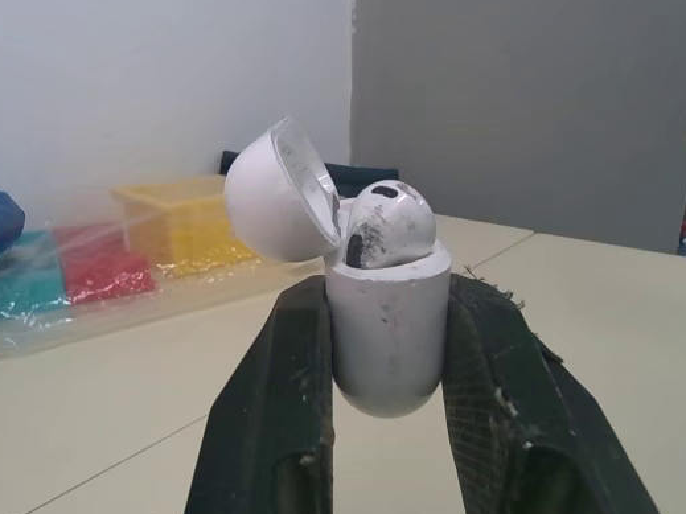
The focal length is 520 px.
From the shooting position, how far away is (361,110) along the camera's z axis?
952mm

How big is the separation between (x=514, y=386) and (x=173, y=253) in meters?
0.48

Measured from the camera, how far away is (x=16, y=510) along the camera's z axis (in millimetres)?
212

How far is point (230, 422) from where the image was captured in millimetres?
63

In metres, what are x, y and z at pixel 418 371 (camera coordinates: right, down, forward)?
(0.012, 0.018, 0.081)

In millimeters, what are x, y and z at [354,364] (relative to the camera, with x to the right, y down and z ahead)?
(2, 17, 81)

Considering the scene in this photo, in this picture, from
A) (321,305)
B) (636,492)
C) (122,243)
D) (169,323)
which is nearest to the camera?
(636,492)

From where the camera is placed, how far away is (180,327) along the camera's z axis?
1.251 ft

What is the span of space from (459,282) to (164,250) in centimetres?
45.6

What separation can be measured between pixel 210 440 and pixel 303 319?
0.072ft

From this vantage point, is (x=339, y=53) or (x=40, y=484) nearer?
(x=40, y=484)

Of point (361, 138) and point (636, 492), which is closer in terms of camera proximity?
point (636, 492)

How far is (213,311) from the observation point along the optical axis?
0.41 metres

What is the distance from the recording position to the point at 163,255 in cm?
49.4

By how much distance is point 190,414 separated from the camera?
279mm

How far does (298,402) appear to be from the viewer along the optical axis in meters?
0.06

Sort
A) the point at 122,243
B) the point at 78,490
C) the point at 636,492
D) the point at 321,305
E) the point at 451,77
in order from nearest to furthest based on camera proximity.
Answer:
1. the point at 636,492
2. the point at 321,305
3. the point at 78,490
4. the point at 122,243
5. the point at 451,77

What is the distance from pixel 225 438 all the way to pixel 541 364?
4.1cm

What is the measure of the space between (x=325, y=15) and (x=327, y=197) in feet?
3.15

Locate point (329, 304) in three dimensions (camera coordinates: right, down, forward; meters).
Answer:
(-0.002, 0.008, 0.082)

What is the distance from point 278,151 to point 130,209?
1.652ft

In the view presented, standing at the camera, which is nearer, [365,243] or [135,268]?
[365,243]

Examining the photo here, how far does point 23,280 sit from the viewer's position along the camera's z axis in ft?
1.37
